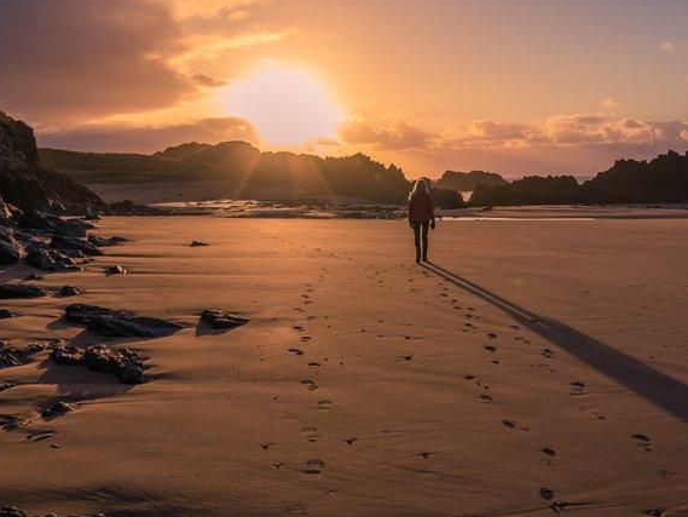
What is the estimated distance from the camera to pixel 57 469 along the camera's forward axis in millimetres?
4127

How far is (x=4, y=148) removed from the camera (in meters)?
28.0

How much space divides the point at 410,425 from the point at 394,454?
1.88 ft

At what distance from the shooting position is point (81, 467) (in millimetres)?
4149

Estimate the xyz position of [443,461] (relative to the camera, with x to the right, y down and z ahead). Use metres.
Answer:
(0.70, 1.42, 4.38)

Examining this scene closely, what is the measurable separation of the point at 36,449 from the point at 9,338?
3081 mm

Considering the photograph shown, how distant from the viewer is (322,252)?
57.1 ft

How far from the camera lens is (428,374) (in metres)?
6.34

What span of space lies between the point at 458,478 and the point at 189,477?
5.66 feet

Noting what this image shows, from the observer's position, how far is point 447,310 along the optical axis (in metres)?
9.66

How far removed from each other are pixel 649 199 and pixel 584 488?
50.6 metres

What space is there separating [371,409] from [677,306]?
22.3 ft

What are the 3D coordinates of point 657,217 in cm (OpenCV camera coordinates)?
(1729, -225, 3291)

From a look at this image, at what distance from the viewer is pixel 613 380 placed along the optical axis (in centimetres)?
616

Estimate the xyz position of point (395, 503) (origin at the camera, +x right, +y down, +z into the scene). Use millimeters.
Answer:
(326, 1481, 3850)

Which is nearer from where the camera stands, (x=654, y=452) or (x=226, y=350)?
(x=654, y=452)

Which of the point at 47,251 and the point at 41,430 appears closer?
the point at 41,430

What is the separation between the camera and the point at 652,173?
175ft

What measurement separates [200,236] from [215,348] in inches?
559

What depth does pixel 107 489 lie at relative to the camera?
393 centimetres

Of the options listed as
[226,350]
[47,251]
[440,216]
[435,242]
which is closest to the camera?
[226,350]

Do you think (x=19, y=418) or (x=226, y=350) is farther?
(x=226, y=350)

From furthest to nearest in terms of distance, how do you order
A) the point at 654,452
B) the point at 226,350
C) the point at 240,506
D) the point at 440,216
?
the point at 440,216
the point at 226,350
the point at 654,452
the point at 240,506
